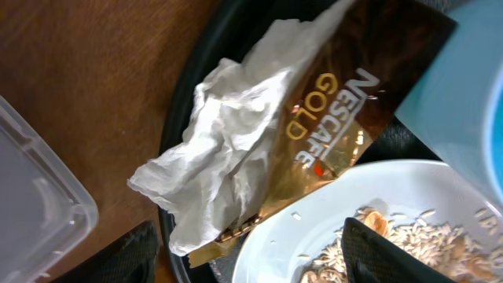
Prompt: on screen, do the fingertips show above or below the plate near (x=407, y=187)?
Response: In the image, the fingertips are below the plate near (x=407, y=187).

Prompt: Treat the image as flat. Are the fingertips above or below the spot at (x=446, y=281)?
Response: In the image, the fingertips are above the spot at (x=446, y=281).

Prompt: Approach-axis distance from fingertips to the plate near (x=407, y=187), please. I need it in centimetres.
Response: The plate near (x=407, y=187) is 4.9 cm ahead.

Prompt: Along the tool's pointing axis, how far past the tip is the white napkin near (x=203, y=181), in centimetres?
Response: The white napkin near (x=203, y=181): 3.6 cm.

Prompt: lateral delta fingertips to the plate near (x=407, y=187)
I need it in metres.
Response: It's 0.090 m to the right.

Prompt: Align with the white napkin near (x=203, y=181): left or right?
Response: left

